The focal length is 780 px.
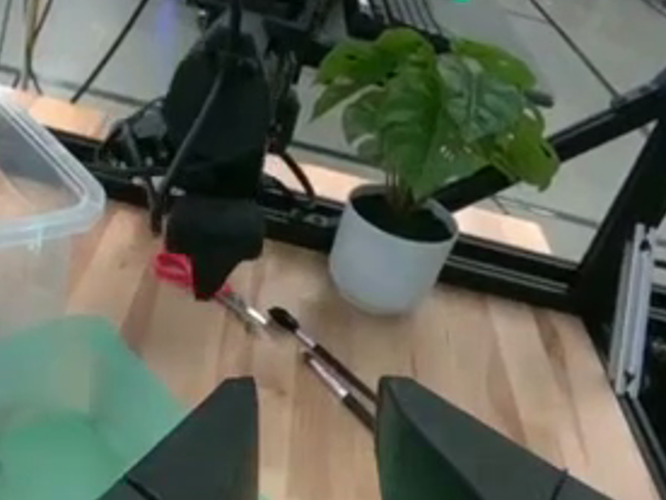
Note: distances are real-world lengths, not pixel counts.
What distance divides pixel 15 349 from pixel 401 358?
1.018 feet

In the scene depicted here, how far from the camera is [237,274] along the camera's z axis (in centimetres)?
66.6

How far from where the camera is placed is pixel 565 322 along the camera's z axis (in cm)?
76.1

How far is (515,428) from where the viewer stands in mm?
602

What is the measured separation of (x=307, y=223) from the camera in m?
0.73

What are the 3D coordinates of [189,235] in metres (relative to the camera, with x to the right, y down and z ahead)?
(-0.093, -0.009, 0.495)

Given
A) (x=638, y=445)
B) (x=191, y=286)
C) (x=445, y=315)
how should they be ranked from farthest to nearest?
(x=445, y=315) → (x=638, y=445) → (x=191, y=286)

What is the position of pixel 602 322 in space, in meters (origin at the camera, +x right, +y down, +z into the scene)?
(0.248, 0.068, 0.757)

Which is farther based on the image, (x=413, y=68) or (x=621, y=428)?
(x=621, y=428)

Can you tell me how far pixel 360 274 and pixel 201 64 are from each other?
261 mm

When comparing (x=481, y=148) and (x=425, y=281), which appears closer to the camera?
(x=481, y=148)

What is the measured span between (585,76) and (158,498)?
475.9 cm

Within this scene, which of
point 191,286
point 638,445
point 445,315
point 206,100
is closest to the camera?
point 206,100

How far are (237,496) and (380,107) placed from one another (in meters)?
0.52

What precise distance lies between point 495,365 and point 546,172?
0.16 metres

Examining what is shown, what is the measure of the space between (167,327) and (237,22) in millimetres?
242

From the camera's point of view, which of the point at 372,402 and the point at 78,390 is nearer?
the point at 78,390

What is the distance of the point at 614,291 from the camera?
2.458 feet

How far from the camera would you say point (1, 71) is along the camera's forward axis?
290.7 cm

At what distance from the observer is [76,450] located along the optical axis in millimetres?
455

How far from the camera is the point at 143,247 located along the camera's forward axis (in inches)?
25.89

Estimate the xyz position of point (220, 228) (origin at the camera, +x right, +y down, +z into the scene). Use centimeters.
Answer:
(-7.3, -1.4, 49.6)

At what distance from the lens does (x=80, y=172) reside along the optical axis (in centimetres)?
42.6
